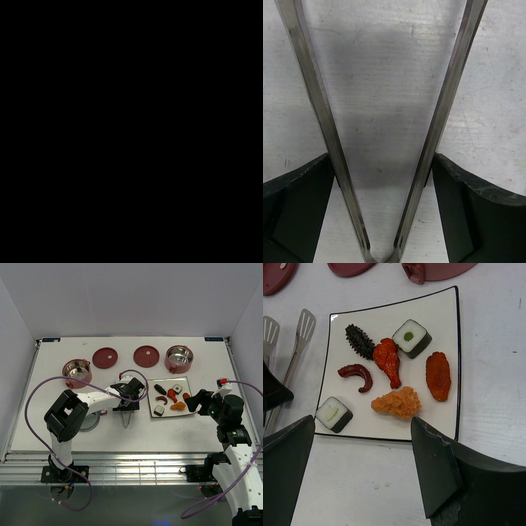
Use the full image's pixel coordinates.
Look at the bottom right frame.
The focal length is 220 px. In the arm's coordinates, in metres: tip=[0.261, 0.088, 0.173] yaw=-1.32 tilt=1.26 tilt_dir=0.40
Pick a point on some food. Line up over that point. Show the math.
Food: pixel (396, 403)
Going straight down, the gripper lands at: (416, 446)
Offset right in the picture ≈ -0.008 m
Offset up in the picture ≈ 0.048 m
Picture right, in the arm's axes = (cos(yaw), sin(yaw)) = (cos(-1.32), sin(-1.32)) = (0.248, -0.969)
Picture up, in the arm's axes = (-sin(yaw), cos(yaw)) = (0.969, 0.248)
Move = offset right × picture right + offset up × picture up = -0.008 × (0.248, -0.969) + 0.048 × (0.969, 0.248) = (0.045, 0.020) m
Target = tip + move = (0.261, 0.088) + (0.045, 0.020) = (0.306, 0.108) m
Length of the move = √(0.045² + 0.020²) = 0.049 m
Lined up before the move (within 0.02 m)? 0.049 ≥ 0.02, so no
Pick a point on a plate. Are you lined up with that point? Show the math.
Plate: pixel (441, 323)
Going straight down, the gripper lands at: (416, 446)
Offset right in the picture ≈ 0.053 m
Offset up in the picture ≈ 0.173 m
Picture right, in the arm's axes = (cos(yaw), sin(yaw)) = (cos(-1.32), sin(-1.32)) = (0.248, -0.969)
Picture up, in the arm's axes = (-sin(yaw), cos(yaw)) = (0.969, 0.248)
Move = offset right × picture right + offset up × picture up = 0.053 × (0.248, -0.969) + 0.173 × (0.969, 0.248) = (0.181, -0.008) m
Target = tip + move = (0.261, 0.088) + (0.181, -0.008) = (0.442, 0.080) m
Length of the move = √(0.181² + (-0.008)²) = 0.181 m
Lined up (within 0.02 m)? 0.181 ≥ 0.02, so no
